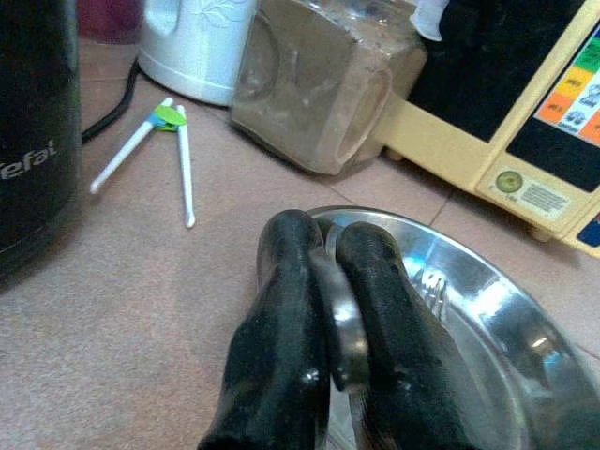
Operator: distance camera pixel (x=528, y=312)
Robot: 209 millimetres.
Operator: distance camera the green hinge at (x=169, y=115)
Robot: 278 millimetres.
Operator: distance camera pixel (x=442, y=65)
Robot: 304 millimetres.
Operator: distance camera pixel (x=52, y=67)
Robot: 124 millimetres.
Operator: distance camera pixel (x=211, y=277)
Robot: 184 millimetres.
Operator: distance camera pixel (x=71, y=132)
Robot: 146 millimetres.
